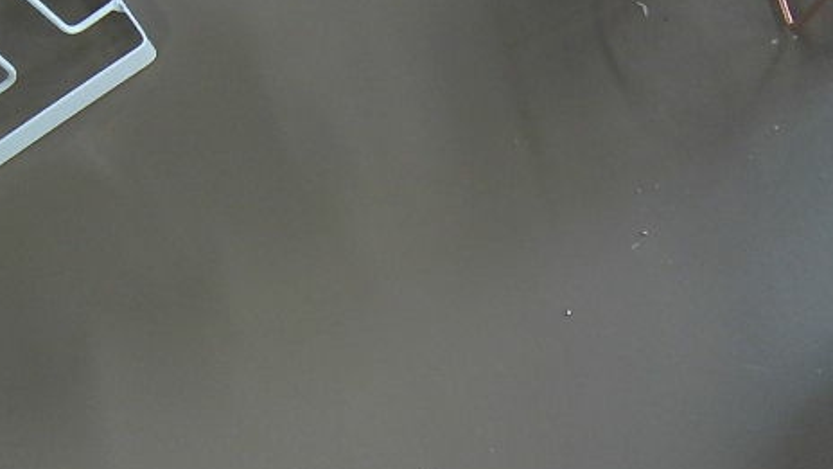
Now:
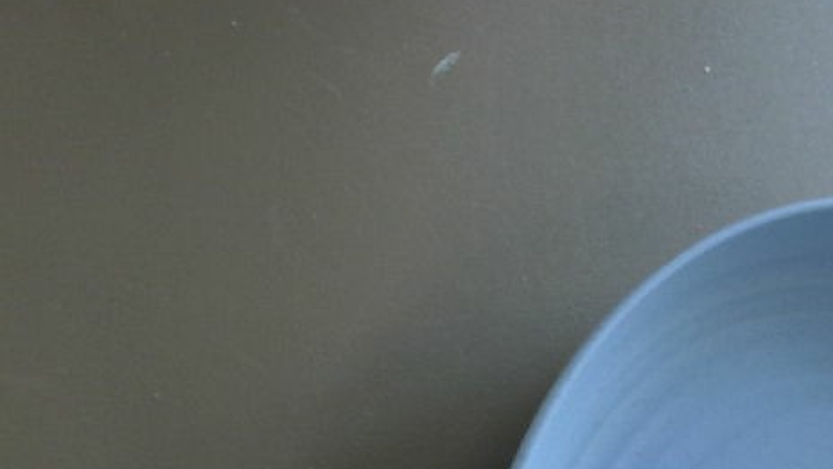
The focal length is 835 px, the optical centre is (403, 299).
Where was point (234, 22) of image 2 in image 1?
[824, 175]
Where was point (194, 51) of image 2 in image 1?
[807, 194]
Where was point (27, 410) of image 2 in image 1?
[761, 381]
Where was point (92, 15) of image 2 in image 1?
[754, 183]
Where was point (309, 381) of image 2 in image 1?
out of view
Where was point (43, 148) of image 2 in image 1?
[745, 254]
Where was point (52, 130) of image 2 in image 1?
[747, 245]
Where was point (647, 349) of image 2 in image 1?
out of view
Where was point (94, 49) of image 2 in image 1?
[759, 201]
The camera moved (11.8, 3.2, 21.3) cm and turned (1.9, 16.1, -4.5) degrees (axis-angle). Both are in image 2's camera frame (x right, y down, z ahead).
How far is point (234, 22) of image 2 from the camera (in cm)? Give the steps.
Match in image 1: (824, 175)
Lens distortion: small
Corrected for the turn = (824, 175) rotated by (-1.9, -16.1, 4.5) degrees = (566, 235)
Disparity in x = 566 − 234 = 332 px
Pixels from centre = 566 − 403 = 163 px
Depth = (focal length × move right − pixels from centre × move ahead) ÷ disparity = (835 × 11.8 − 163 × 21.3) ÷ 332 = (9853 − 3471.9) ÷ 332 = 6381.1 ÷ 332 = 19.2 cm
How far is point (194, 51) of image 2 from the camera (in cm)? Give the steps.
Match in image 1: (807, 194)
Lens distortion: small
Corrected for the turn = (807, 194) rotated by (-1.9, -16.1, 4.5) degrees = (551, 250)
Disparity in x = 551 − 194 = 357 px
Pixels from centre = 551 − 403 = 148 px
Depth = (focal length × move right − pixels from centre × move ahead) ÷ disparity = (835 × 11.8 − 148 × 21.3) ÷ 357 = (9853 − 3152.4) ÷ 357 = 6700.6 ÷ 357 = 18.8 cm
